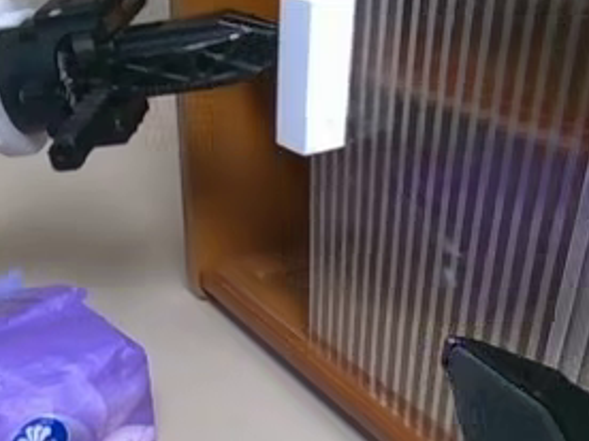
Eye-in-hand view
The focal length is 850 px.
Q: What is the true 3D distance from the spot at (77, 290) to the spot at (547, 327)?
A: 173 mm
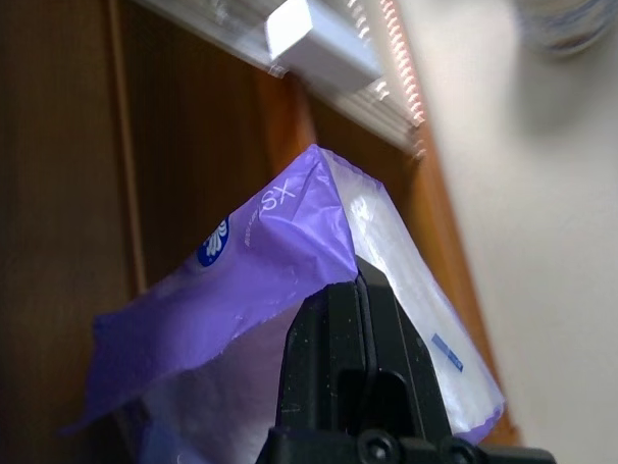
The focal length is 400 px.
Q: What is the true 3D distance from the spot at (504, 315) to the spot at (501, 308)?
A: 5 mm
